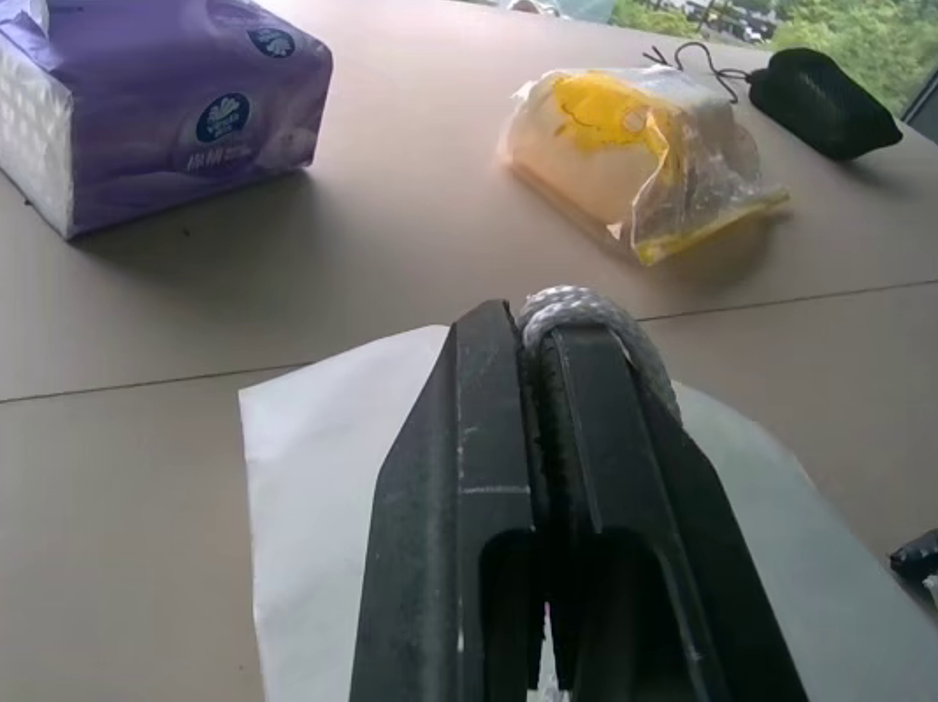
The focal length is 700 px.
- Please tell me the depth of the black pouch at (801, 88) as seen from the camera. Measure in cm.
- 61.2 centimetres
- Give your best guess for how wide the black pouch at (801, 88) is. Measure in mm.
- 64 millimetres
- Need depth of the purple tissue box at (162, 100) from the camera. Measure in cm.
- 23.7 centimetres
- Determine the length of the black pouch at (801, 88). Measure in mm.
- 123 millimetres
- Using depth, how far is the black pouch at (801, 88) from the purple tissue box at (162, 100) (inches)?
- 22.2 inches
